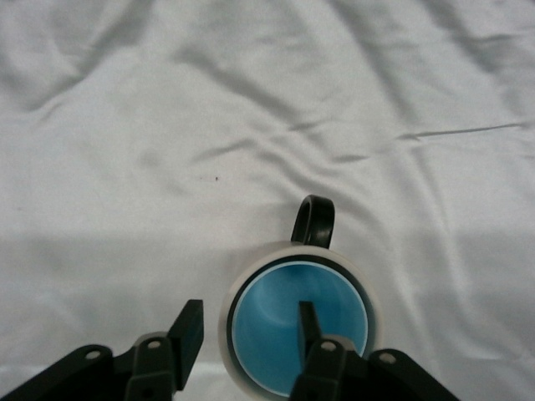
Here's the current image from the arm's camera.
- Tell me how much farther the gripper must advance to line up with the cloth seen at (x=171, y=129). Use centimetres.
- 11.0cm
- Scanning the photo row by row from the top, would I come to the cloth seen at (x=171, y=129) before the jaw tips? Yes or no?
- yes
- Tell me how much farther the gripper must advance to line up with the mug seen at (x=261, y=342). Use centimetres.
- 3.4cm
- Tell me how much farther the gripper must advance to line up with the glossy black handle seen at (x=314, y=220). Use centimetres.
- 4.0cm
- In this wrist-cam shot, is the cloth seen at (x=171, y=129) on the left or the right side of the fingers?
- left
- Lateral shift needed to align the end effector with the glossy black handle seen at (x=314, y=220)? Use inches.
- right 1.5in
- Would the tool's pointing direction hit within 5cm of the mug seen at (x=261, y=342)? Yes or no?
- yes
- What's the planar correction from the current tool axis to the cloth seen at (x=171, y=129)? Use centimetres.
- left 7.0cm / up 11.4cm
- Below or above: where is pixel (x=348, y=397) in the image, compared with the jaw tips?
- below
